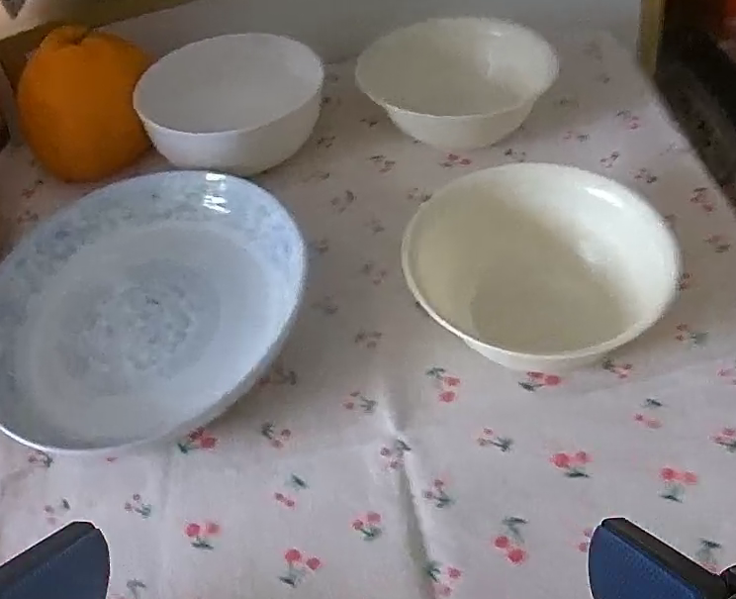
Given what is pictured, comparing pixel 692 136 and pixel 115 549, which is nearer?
pixel 115 549

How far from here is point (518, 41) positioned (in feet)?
1.388

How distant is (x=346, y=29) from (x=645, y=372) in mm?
329

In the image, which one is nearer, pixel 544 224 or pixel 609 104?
pixel 544 224

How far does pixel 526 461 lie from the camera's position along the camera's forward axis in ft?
0.939

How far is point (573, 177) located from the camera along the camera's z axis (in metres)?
0.336

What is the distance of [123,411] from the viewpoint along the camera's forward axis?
0.320m

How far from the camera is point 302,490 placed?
0.953 ft

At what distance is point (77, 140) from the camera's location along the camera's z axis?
41.4 centimetres

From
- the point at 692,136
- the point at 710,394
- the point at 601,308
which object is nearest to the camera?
the point at 710,394

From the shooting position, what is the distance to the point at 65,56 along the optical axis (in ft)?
1.302

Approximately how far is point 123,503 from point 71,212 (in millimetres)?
175

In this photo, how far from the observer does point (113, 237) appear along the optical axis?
39.6 centimetres

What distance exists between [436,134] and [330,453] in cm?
19.2

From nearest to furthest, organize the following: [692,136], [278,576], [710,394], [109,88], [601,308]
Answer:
[278,576] → [710,394] → [601,308] → [109,88] → [692,136]

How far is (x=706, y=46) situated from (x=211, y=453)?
62.3 cm

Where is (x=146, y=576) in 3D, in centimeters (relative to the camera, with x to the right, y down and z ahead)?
(-8.8, 11.0, 27.1)

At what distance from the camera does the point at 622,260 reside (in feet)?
1.051

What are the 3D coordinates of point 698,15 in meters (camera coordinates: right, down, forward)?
(0.342, -0.298, 0.674)

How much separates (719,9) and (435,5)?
333mm

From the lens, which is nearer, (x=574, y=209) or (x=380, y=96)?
(x=574, y=209)

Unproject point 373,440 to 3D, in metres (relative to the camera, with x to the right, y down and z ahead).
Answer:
(0.002, 0.058, 0.303)
